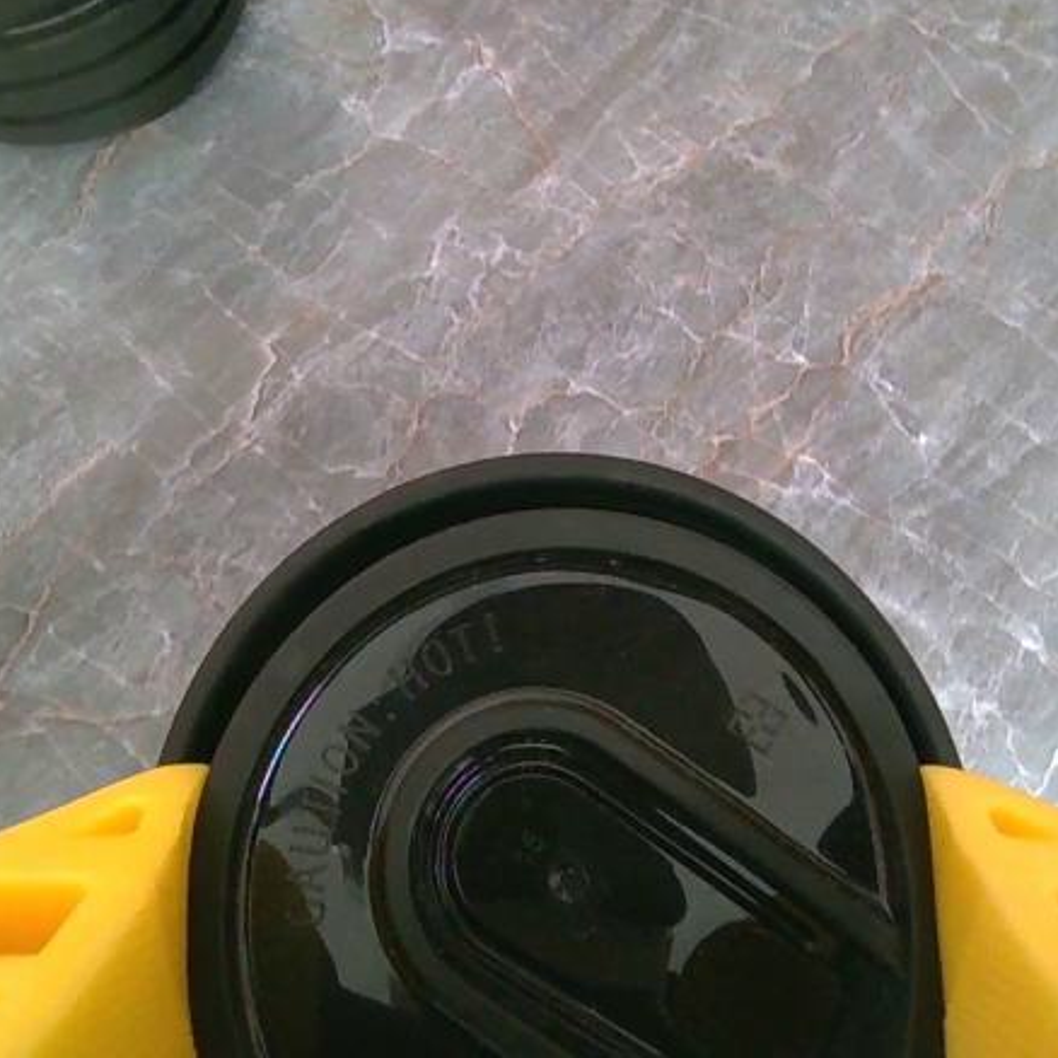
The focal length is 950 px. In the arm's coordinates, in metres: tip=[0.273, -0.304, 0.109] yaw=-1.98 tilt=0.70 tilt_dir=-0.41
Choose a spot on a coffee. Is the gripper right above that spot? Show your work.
Coffee: pixel (561, 793)
Spot straight below the gripper: (560, 832)
Offset right in the image ~ 0.000 m
Offset up in the image ~ 0.004 m
Image right, in the arm's axes = (cos(yaw), sin(yaw)) = (cos(-1.98), sin(-1.98)) = (-0.398, -0.917)
Image up, in the arm's axes = (-sin(yaw), cos(yaw)) = (0.917, -0.398)
Move = offset right * image right + offset up * image up = 0.000 * (-0.398, -0.917) + 0.004 * (0.917, -0.398) = (0.004, -0.002) m
Target = tip + move = (0.273, -0.304) + (0.004, -0.002) = (0.277, -0.306) m
Distance to move = sqrt(0.004**2 + (-0.002)**2) = 0.004 m
Lined up (within 0.02 m)? 0.004 < 0.02, so yes
